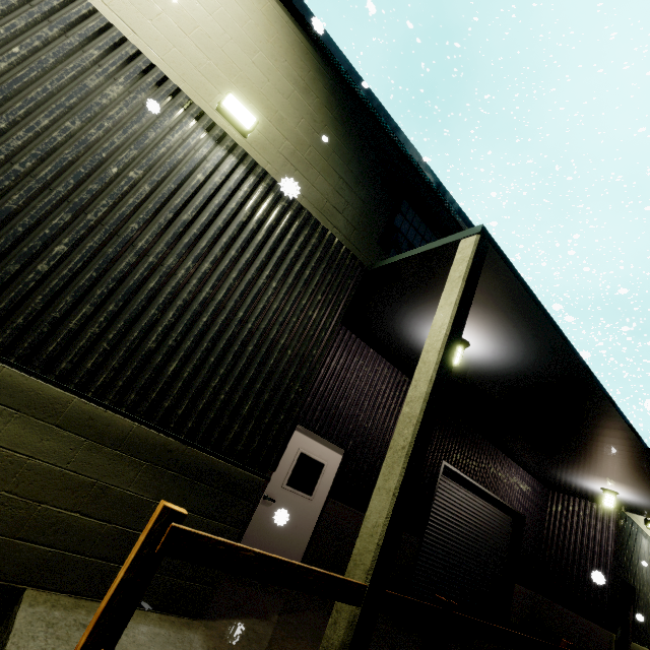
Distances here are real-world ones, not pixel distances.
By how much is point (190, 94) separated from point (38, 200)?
2170mm

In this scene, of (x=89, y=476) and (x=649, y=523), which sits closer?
(x=89, y=476)

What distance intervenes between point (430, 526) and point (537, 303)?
7388mm

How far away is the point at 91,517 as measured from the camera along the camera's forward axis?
3072 millimetres

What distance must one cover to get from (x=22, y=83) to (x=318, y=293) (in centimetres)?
373

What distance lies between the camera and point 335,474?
280 inches

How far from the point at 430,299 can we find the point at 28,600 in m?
5.53

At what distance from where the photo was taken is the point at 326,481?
22.9ft

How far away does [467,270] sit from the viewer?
11.6 feet

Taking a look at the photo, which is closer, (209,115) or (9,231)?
(9,231)

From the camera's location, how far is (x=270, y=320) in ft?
14.1

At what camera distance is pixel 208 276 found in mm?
3910

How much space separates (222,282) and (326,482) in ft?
16.7

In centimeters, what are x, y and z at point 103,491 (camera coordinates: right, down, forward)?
(-214, 160, 314)

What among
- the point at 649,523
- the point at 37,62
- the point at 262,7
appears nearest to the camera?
the point at 37,62

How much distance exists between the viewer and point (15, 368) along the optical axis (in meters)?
2.84

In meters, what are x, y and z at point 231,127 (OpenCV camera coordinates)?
(-1.23, -2.59, 4.26)

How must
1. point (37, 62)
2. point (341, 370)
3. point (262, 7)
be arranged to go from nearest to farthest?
point (37, 62)
point (262, 7)
point (341, 370)

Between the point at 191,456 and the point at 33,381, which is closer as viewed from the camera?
the point at 33,381

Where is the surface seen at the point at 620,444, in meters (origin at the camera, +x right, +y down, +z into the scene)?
(6.08, 2.46, 6.70)

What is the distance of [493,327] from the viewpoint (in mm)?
5145

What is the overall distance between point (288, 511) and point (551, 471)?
877 cm

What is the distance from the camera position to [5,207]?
9.65 feet
